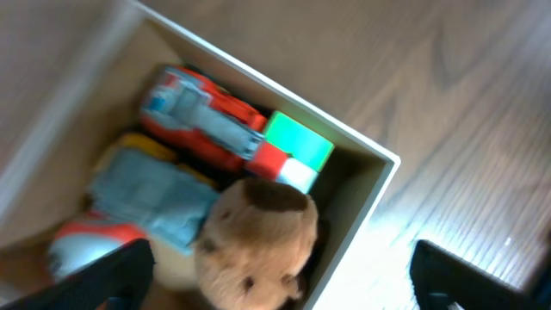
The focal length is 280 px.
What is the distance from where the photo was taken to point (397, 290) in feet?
0.82

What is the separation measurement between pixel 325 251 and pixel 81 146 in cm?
23.5

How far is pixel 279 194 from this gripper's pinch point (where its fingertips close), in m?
0.07

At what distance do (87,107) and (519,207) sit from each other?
411mm

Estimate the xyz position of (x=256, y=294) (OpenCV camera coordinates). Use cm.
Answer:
(-1.1, 7.6, 15.3)

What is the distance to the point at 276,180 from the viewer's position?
0.643 ft

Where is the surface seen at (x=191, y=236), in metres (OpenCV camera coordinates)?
(-0.056, 0.053, 0.181)

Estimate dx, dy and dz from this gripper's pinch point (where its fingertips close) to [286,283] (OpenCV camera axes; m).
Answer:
(0.006, 0.037, 0.058)

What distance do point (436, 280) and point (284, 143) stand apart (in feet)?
0.45

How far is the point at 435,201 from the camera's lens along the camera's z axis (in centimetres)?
25.6

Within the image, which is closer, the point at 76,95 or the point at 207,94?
the point at 207,94

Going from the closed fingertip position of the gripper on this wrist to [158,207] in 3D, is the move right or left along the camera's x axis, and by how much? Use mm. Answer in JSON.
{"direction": "left", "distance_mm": 76}

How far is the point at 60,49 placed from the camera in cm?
26.0

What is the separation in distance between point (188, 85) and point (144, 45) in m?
0.13

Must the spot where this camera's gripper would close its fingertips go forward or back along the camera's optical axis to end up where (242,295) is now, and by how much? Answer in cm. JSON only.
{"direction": "forward", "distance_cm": 5.8}

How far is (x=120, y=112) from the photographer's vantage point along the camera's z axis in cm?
25.7

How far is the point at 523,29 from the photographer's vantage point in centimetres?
26.5

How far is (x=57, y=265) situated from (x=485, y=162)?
34.7cm

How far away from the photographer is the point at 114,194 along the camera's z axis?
0.579ft

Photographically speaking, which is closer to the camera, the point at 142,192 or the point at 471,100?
the point at 142,192

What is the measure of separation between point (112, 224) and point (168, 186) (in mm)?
41

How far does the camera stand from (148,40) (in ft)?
0.86

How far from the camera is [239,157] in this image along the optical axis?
0.589 feet

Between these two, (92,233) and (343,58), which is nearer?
(92,233)

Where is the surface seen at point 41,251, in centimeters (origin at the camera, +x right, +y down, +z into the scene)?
(-21.3, 8.6, 25.0)
